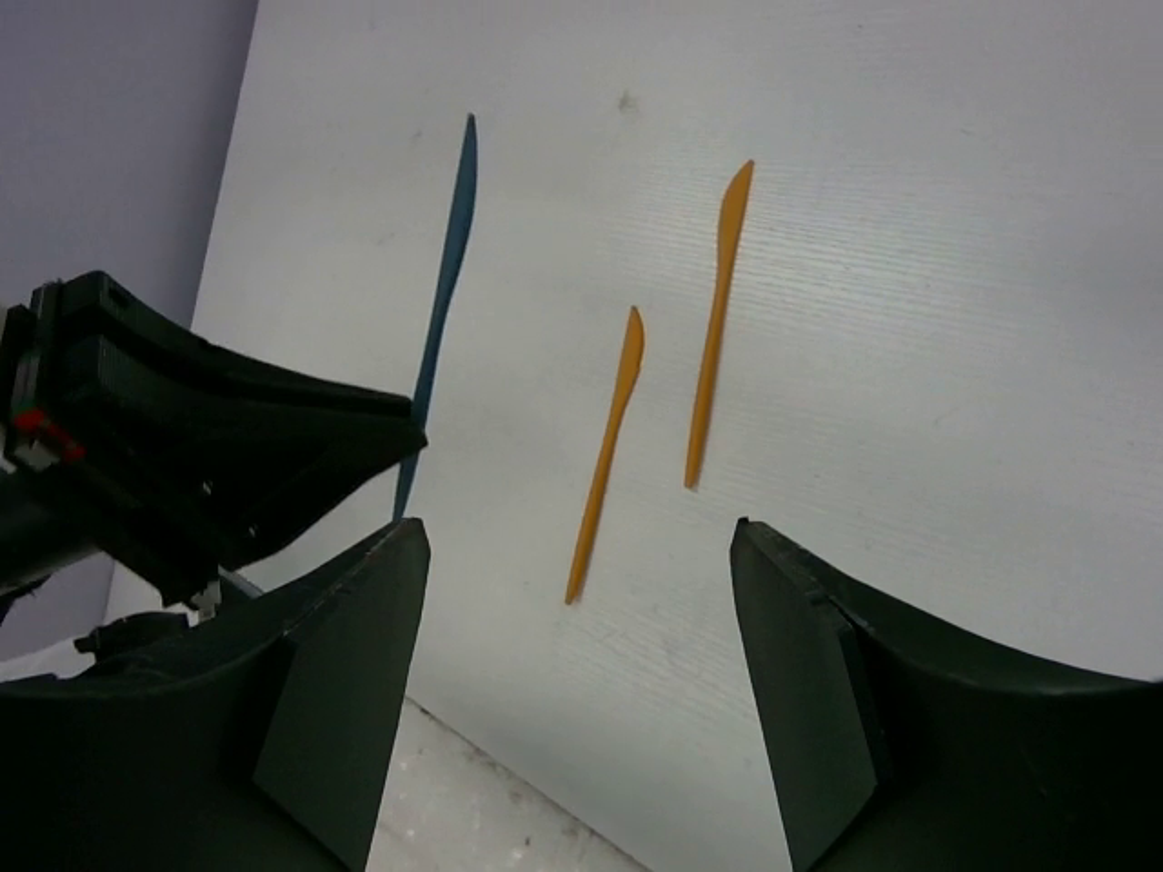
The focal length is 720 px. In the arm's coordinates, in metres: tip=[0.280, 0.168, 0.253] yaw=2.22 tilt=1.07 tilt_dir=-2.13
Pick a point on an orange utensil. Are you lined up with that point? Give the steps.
Orange utensil: pixel (636, 335)
Where the gripper would land if lowered vertically: (862, 516)
Offset right in the image ≈ -0.126 m
Offset up in the image ≈ 0.111 m
Image right, in the arm's axes = (cos(yaw), sin(yaw)) = (cos(2.22), sin(2.22)) = (-0.605, 0.797)
Image up, in the arm's axes = (-sin(yaw), cos(yaw)) = (-0.797, -0.605)
Move = offset right * image right + offset up * image up = -0.126 * (-0.605, 0.797) + 0.111 * (-0.797, -0.605) = (-0.012, -0.168) m
New position = tip + move = (0.280, 0.168) + (-0.012, -0.168) = (0.268, 0.000) m
Length of the move = sqrt((-0.012)^2 + (-0.168)^2) = 0.168 m
Lined up (within 0.02 m)? 0.168 >= 0.02, so no
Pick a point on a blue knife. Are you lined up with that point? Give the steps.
Blue knife: pixel (418, 407)
Where the gripper would land if lowered vertically: (862, 516)
Offset right in the image ≈ -0.132 m
Offset up in the image ≈ 0.048 m
Image right, in the arm's axes = (cos(yaw), sin(yaw)) = (cos(2.22), sin(2.22)) = (-0.605, 0.797)
Image up, in the arm's axes = (-sin(yaw), cos(yaw)) = (-0.797, -0.605)
Move = offset right * image right + offset up * image up = -0.132 * (-0.605, 0.797) + 0.048 * (-0.797, -0.605) = (0.042, -0.134) m
New position = tip + move = (0.280, 0.168) + (0.042, -0.134) = (0.322, 0.034) m
Length of the move = sqrt(0.042^2 + (-0.134)^2) = 0.140 m
Lined up (within 0.02 m)? 0.140 >= 0.02, so no
